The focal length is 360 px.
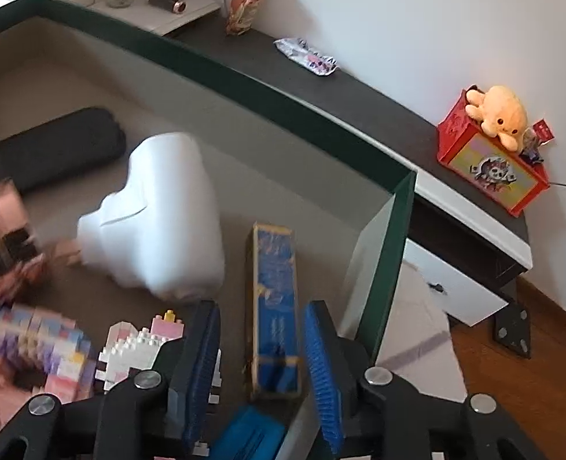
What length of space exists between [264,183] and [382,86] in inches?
38.24

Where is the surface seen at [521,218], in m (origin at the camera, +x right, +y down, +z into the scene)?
(0.735, -0.031, 0.917)

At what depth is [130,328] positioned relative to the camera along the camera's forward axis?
0.114 m

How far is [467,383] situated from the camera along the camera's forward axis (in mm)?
1011

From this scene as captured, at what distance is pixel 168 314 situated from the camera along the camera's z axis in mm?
125

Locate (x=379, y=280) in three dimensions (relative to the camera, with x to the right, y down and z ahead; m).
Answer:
(0.037, 0.019, 0.134)

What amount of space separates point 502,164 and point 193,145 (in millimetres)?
948

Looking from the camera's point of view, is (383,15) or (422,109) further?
(422,109)

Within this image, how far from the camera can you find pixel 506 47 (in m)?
0.775

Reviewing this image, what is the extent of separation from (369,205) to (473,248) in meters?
0.888

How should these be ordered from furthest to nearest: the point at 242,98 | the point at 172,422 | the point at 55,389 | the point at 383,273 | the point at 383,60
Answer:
the point at 383,60 > the point at 242,98 > the point at 383,273 > the point at 55,389 > the point at 172,422

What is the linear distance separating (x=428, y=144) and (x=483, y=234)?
301mm

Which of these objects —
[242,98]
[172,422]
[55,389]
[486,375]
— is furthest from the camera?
[486,375]

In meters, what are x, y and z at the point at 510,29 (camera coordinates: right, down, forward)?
(0.654, -0.553, 0.733)

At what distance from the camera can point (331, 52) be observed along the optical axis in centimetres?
99.3

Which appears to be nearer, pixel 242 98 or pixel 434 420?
pixel 434 420

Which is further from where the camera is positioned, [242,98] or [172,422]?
[242,98]

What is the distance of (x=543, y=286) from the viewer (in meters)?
1.285

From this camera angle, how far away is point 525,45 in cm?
74.2

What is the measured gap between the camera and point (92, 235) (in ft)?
0.392

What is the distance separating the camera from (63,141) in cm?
15.7

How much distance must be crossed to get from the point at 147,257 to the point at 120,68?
0.457ft

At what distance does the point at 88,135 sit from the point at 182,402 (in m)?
0.153
